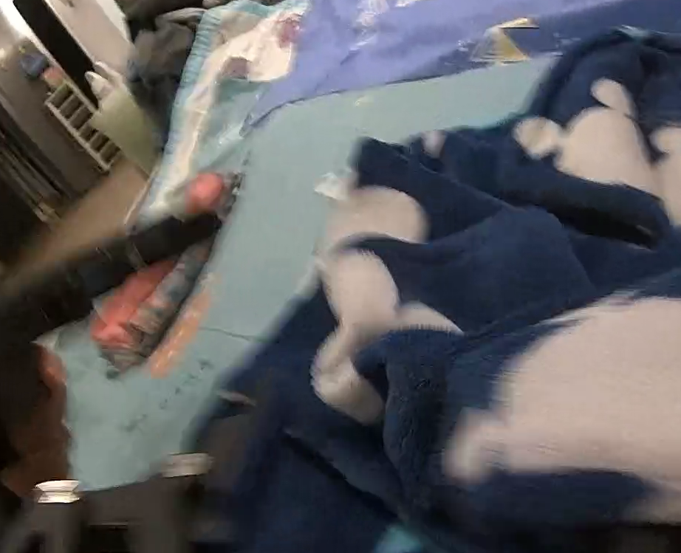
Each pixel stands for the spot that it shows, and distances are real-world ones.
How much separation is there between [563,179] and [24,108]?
403.2cm

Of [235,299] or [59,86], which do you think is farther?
[59,86]

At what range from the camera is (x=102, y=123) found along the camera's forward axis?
1087 millimetres

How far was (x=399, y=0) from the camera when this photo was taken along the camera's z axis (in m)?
0.707

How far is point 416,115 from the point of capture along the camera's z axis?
404 millimetres

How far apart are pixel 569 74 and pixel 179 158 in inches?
37.09

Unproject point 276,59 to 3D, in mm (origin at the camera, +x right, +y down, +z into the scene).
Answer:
(-158, -492, 955)

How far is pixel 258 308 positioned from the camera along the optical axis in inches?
14.27

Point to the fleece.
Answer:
[657,389]

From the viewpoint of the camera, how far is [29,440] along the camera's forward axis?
148 mm

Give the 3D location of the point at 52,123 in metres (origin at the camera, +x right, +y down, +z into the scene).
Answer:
(-2.448, -1.215, 3.090)

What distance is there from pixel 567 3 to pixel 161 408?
2.066 feet

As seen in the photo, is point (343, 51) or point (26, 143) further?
point (26, 143)

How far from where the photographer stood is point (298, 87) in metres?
0.831

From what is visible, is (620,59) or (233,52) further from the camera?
(233,52)

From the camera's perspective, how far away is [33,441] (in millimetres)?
150

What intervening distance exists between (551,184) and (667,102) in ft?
0.367

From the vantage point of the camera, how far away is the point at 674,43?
0.221m
